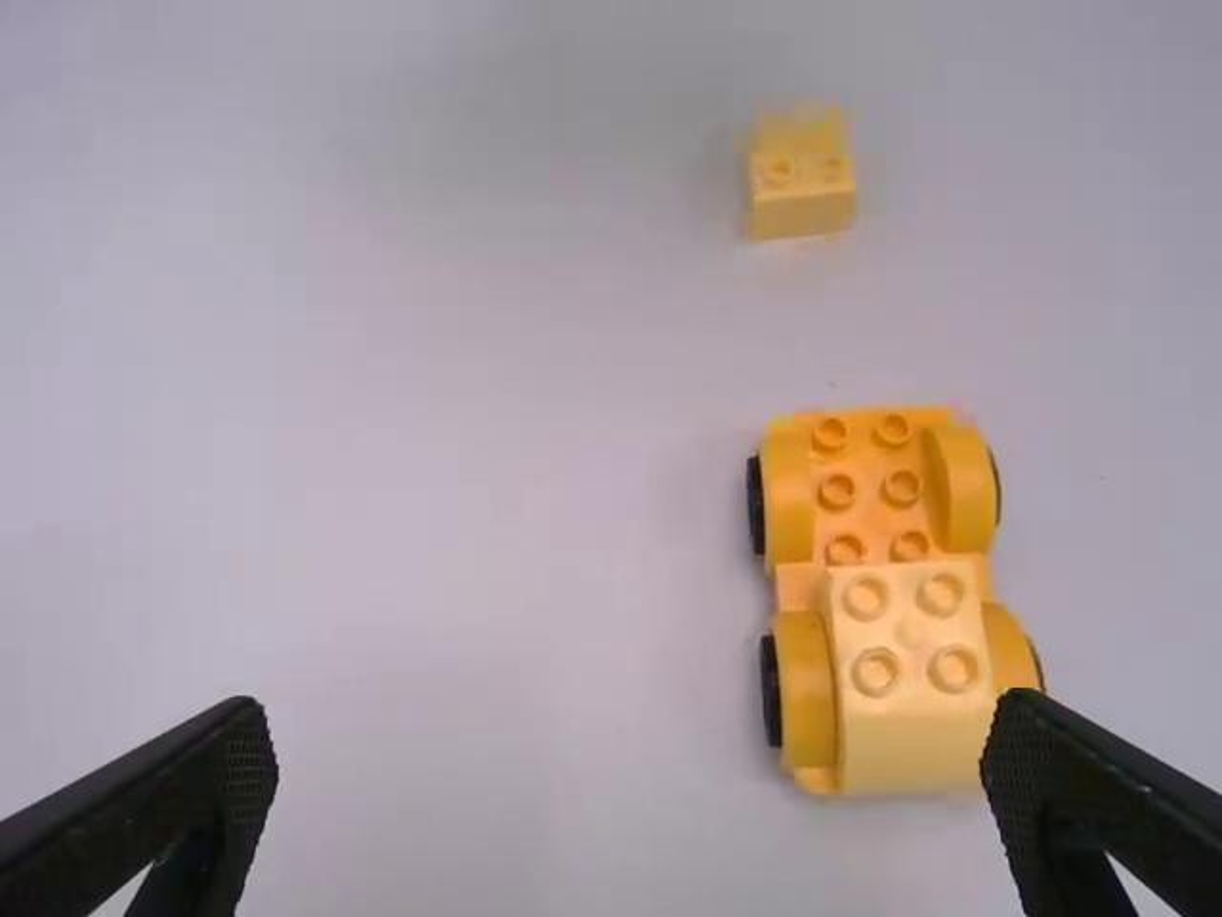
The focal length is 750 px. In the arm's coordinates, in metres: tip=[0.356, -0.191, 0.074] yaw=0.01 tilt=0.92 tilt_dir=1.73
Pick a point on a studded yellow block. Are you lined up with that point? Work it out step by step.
Studded yellow block: at (799, 163)
Spot straight below the gripper: (711, 781)
Error right in the image ≈ 0.040 m
Error up in the image ≈ 0.183 m
Image right, in the arm's axes = (cos(yaw), sin(yaw)) = (cos(0.01), sin(0.01)) = (1.000, 0.010)
Image up, in the arm's axes = (-sin(yaw), cos(yaw)) = (-0.010, 1.000)
Move = error right · image right + error up · image up = 0.040 · (1.000, 0.010) + 0.183 · (-0.010, 1.000) = (0.038, 0.183) m
Goal = tip + move = (0.356, -0.191) + (0.038, 0.183) = (0.394, -0.008) m
Length of the move = √(0.038² + 0.183²) = 0.187 m
Lined up (within 0.02 m)? 0.187 ≥ 0.02, so no
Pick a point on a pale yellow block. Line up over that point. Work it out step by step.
Pale yellow block: at (905, 621)
Spot straight below the gripper: (711, 781)
Error right in the image ≈ 0.046 m
Error up in the image ≈ 0.029 m
Image right, in the arm's axes = (cos(yaw), sin(yaw)) = (cos(0.01), sin(0.01)) = (1.000, 0.010)
Image up, in the arm's axes = (-sin(yaw), cos(yaw)) = (-0.010, 1.000)
Move = error right · image right + error up · image up = 0.046 · (1.000, 0.010) + 0.029 · (-0.010, 1.000) = (0.046, 0.029) m
Goal = tip + move = (0.356, -0.191) + (0.046, 0.029) = (0.402, -0.162) m
Length of the move = √(0.046² + 0.029²) = 0.054 m
Already lined up (within 0.02 m)? 0.054 ≥ 0.02, so no
